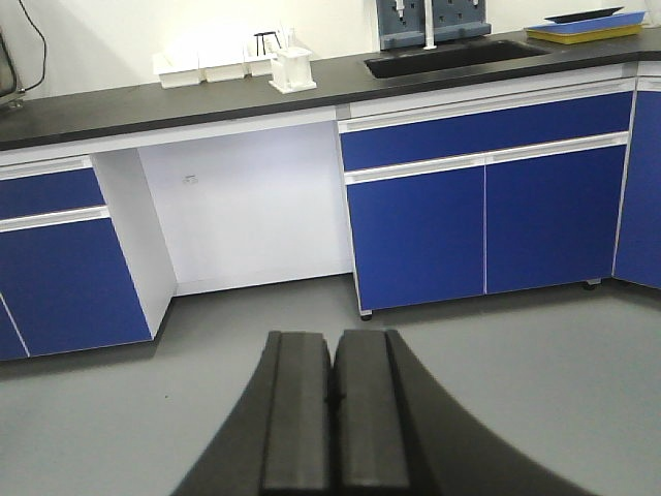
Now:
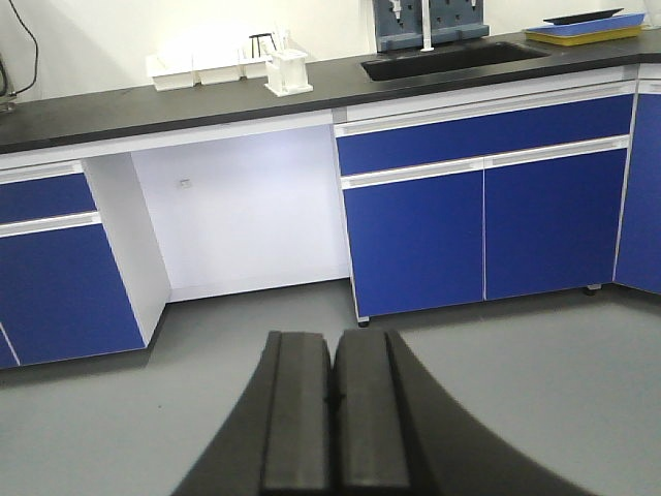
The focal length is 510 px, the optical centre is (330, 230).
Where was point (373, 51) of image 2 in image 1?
[376, 49]
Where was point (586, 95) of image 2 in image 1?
[586, 92]
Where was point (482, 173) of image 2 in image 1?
[483, 168]
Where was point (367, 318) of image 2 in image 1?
[369, 312]
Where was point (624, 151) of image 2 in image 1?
[623, 147]
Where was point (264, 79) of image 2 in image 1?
[269, 76]
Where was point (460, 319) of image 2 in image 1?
[461, 313]
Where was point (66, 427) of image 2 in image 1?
[75, 416]
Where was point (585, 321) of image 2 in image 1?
[584, 316]
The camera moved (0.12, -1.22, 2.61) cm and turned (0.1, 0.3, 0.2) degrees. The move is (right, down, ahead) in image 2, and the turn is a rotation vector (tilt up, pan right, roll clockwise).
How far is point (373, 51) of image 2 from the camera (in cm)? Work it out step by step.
Match in image 1: (376, 49)
Lens distortion: small
Without the rotation = (376, 49) rotated by (-0.1, -0.3, -0.2) degrees = (373, 50)
Disparity in y = 50 - 51 = -1 px, too small to triangulate
Depth ~ 193.4 cm
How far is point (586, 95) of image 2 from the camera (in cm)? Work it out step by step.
Match in image 1: (586, 92)
Lens distortion: small
Without the rotation = (586, 92) rotated by (-0.1, -0.3, -0.2) degrees = (582, 92)
Disparity in x = 582 - 586 = -4 px, too small to triangulate
Depth ~ 132.5 cm
